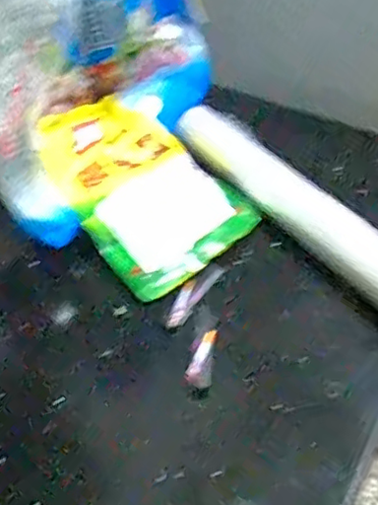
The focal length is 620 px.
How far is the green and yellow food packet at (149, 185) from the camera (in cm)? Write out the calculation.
Endpoints: (46, 116), (183, 283)
Actual span: about 21.2 cm
Span in the image = sqrt((183 - 46)^2 + (283 - 116)^2) = 216 px
Distance = focal length * actual span / span in the image = 620 * 21.2 / 216 = 60.9 cm
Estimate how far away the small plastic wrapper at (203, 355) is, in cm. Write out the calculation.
Endpoints: (209, 330), (201, 389)
Actual span: about 5.0 cm
Span in the image = sqrt((209 - 201)^2 + (389 - 330)^2) = 60 px
Distance = focal length * actual span / span in the image = 620 * 5.0 / 60 = 51.7 cm
